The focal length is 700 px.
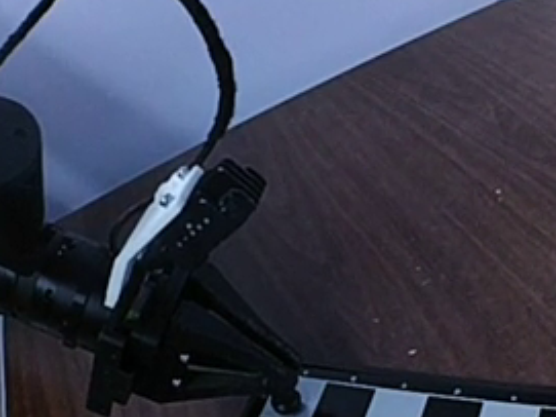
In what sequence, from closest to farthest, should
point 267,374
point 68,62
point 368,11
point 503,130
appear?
point 267,374
point 503,130
point 68,62
point 368,11

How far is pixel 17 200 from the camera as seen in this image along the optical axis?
30.5 centimetres

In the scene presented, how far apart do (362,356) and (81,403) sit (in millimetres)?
210

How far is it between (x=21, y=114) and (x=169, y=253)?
0.097 meters

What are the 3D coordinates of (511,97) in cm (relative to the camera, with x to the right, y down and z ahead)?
(20.4, -9.8, 58.2)

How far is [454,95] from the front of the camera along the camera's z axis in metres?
0.615

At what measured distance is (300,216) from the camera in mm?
558

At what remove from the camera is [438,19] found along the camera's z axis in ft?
2.581

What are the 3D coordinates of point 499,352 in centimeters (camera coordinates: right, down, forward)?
(13.0, 8.5, 39.0)

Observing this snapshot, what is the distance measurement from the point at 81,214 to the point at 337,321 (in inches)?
13.83

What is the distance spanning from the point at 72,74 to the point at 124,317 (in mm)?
412

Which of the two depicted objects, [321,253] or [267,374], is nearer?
[267,374]

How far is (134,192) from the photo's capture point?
69.4 centimetres

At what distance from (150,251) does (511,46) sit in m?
0.476

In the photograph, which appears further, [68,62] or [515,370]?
[68,62]

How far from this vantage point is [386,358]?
16.48 inches

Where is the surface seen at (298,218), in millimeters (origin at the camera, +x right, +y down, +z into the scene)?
(16, 8, 556)

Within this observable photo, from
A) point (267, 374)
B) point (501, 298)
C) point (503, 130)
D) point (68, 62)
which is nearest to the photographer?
point (267, 374)

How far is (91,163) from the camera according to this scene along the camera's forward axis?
28.33 inches

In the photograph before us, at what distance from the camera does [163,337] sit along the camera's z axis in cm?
33.2

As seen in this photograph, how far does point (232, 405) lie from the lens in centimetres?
43.1

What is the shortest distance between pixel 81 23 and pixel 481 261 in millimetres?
446

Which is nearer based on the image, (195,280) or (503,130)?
(195,280)
